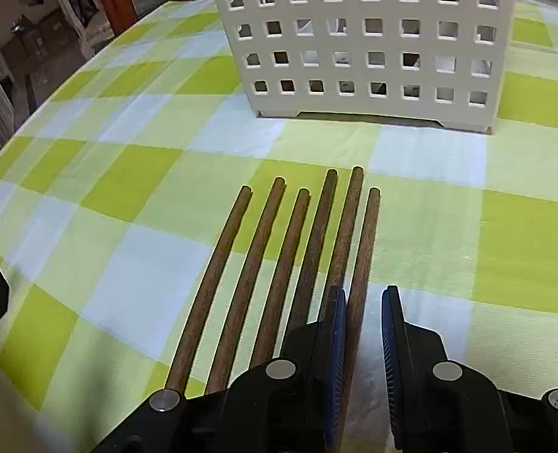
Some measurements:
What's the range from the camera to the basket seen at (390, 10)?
5.4 in
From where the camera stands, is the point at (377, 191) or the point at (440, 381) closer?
the point at (440, 381)
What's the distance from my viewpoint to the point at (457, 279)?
5.1 in
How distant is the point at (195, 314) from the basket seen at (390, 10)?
6.0 in
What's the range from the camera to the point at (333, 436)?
2.8 in
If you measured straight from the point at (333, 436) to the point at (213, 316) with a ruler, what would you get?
3.4 in
